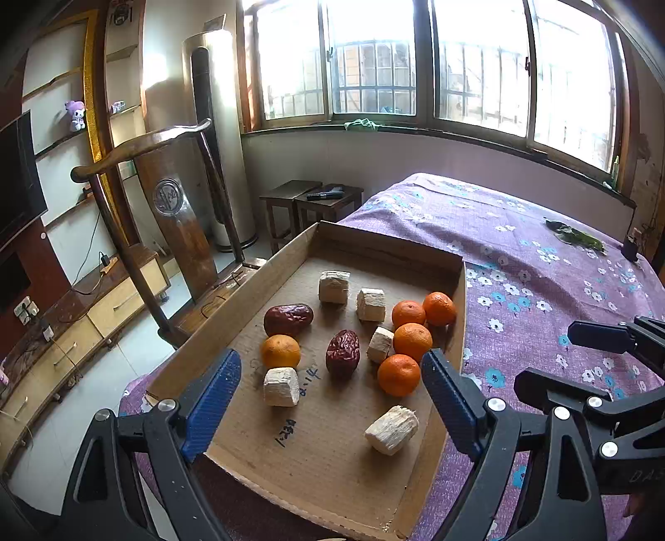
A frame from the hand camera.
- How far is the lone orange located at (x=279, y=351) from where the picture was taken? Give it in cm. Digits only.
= 19.2
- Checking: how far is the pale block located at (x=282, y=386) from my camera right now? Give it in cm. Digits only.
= 16.9
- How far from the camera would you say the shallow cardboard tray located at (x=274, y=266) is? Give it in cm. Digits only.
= 28.4
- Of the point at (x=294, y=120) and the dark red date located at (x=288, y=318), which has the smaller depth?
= dark red date located at (x=288, y=318)
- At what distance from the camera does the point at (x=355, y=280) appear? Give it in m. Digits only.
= 0.306
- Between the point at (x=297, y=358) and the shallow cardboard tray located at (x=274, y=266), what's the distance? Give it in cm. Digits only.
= 12.1
